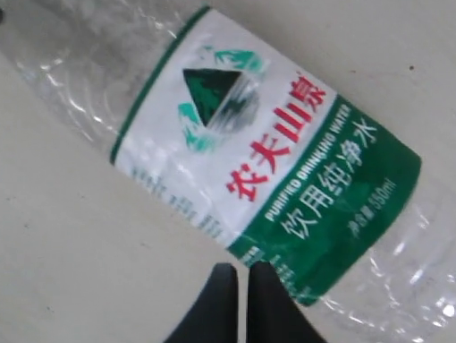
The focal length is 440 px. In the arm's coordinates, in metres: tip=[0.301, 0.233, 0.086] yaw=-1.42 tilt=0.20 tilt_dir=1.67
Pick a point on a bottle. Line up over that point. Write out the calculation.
Bottle: at (274, 159)
Where the gripper would land: (265, 228)
Offset right in the image: about 0.002 m
Offset up in the image: about 0.026 m
Image right, in the arm's axes = (cos(yaw), sin(yaw)) = (cos(-1.42), sin(-1.42)) = (0.150, -0.989)
Image up, in the arm's axes = (-sin(yaw), cos(yaw)) = (0.989, 0.150)
Move = offset right * image right + offset up * image up = 0.002 * (0.150, -0.989) + 0.026 * (0.989, 0.150) = (0.026, 0.002) m
Goal = tip + move = (0.301, 0.233) + (0.026, 0.002) = (0.327, 0.235) m
Length of the move = sqrt(0.026^2 + 0.002^2) = 0.026 m
Lined up to begin with (within 0.02 m)? 0.026 >= 0.02, so no
